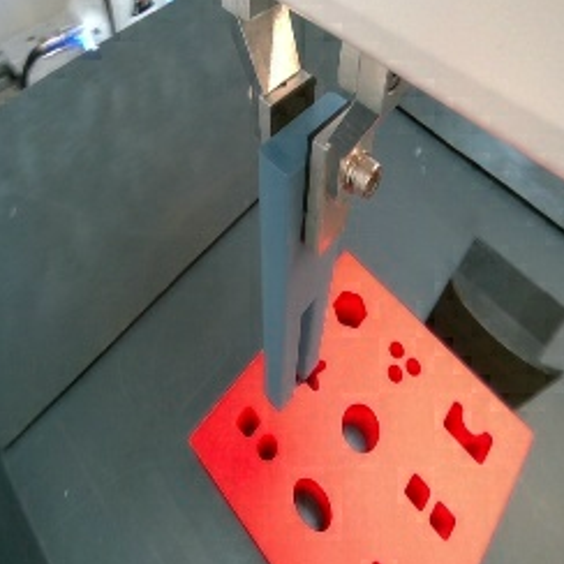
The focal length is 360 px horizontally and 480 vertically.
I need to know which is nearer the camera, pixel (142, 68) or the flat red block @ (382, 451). The flat red block @ (382, 451).
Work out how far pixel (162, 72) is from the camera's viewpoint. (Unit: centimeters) 41.0 cm.
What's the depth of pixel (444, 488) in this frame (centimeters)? 31.7 cm.
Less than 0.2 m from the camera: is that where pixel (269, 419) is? No.
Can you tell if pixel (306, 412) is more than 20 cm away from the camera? Yes.
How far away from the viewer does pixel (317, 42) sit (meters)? 0.545 m.
